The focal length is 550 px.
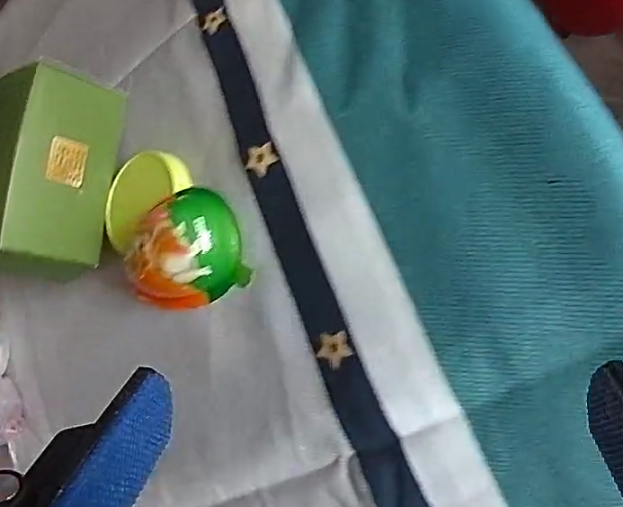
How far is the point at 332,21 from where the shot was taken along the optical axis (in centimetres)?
23.5

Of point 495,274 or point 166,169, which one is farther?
point 166,169

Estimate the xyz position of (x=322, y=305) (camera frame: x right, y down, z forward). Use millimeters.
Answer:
(4, 21, 220)

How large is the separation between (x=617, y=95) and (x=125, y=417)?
0.659 meters

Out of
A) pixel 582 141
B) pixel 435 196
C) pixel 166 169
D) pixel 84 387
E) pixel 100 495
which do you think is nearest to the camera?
pixel 100 495

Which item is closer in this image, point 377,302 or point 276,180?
point 377,302

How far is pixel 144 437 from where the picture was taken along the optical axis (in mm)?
103

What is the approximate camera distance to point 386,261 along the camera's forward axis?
20.9 cm

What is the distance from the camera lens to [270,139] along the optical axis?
0.244m

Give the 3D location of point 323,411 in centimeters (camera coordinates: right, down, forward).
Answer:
(0.4, 6.3, 21.4)

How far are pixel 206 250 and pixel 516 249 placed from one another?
126mm

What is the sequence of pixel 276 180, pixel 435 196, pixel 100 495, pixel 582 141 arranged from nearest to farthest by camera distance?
pixel 100 495
pixel 582 141
pixel 435 196
pixel 276 180

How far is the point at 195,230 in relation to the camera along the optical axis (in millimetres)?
231

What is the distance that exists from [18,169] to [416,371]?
0.204 m

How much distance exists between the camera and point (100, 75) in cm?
32.3

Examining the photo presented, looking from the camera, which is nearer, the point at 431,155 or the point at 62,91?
the point at 431,155

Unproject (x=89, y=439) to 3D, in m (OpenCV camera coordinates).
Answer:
(-0.039, 0.032, 0.087)

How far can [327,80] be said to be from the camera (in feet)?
0.761

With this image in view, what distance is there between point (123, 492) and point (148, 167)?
0.205m

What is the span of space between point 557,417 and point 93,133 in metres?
0.253

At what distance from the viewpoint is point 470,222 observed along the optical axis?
193mm

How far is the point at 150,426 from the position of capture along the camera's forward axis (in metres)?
0.106

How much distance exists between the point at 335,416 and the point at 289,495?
0.043 meters
